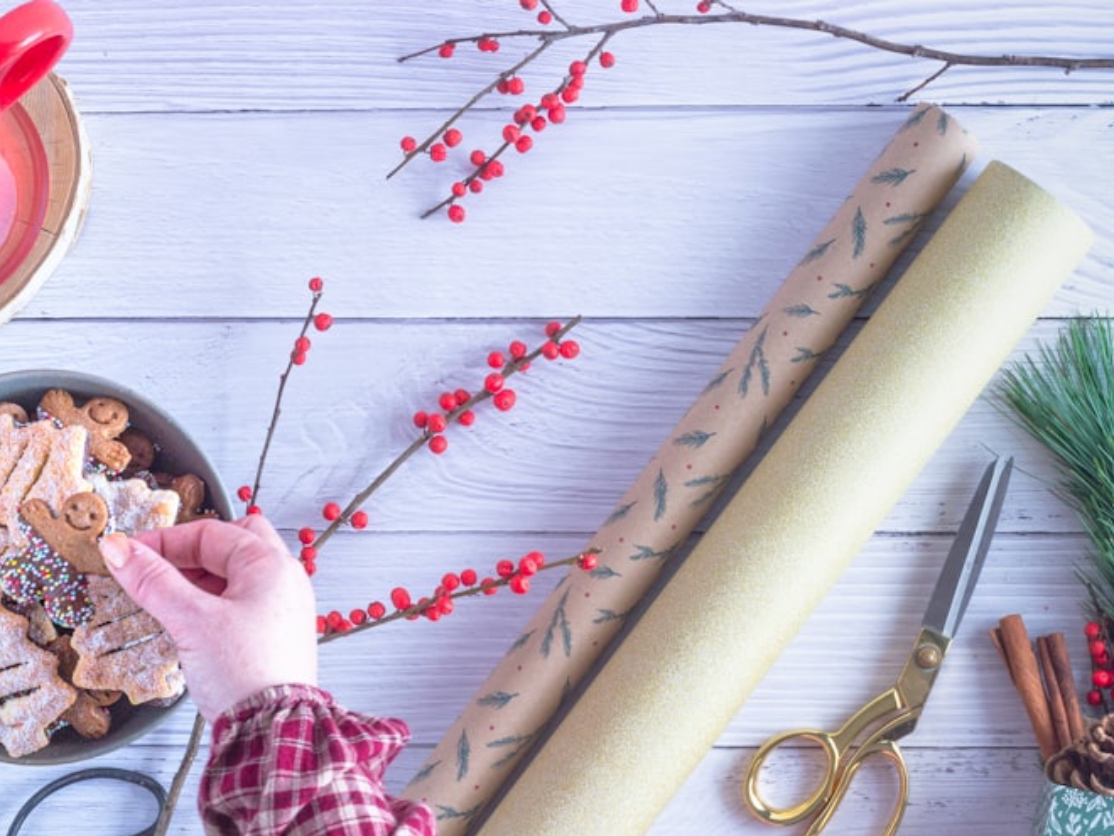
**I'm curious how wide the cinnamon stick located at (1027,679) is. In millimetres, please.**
Approximately 13 mm.

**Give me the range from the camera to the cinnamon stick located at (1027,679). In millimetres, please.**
Roughly 904 mm from the viewpoint.

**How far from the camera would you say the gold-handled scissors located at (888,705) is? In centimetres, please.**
91.0 cm.

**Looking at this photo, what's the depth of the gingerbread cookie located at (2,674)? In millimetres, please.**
826 mm, roughly.

